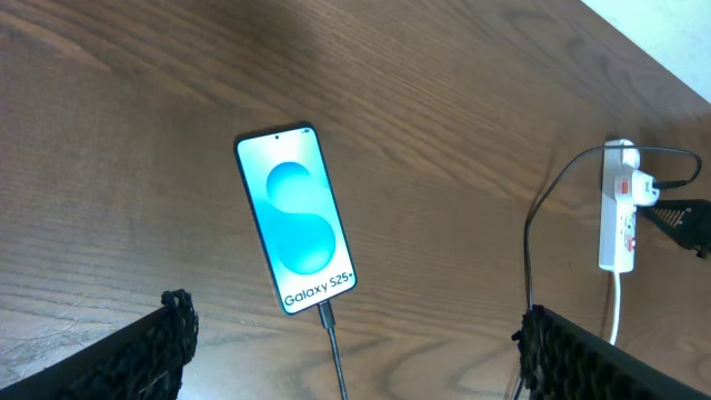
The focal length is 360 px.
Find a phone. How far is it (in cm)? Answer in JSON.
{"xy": [278, 151], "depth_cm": 31.1}
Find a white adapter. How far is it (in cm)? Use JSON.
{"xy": [630, 192], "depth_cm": 51.3}
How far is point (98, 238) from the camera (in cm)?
25.5
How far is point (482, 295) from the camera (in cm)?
42.9
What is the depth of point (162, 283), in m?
0.27
